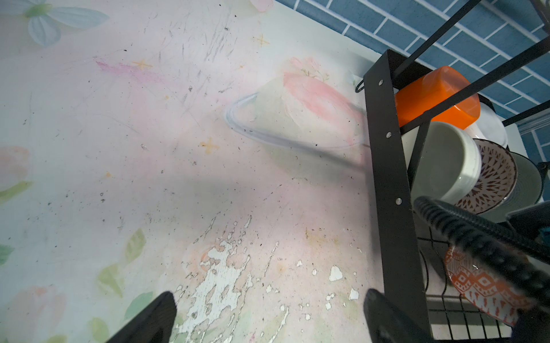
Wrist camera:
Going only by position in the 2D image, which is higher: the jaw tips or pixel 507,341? In the 2D image, the jaw tips appear higher than pixel 507,341.
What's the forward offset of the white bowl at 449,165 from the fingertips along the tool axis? 14.8 cm from the fingertips.
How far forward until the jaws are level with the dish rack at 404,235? Approx. 12.0 cm.
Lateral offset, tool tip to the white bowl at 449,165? My estimate is 21.2 cm to the right.
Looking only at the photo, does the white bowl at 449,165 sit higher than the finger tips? Yes.
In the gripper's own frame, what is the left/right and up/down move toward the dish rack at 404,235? Aligning the claw with the dish rack at 404,235 in gripper coordinates takes 16.4 cm to the right and 7.0 cm down.
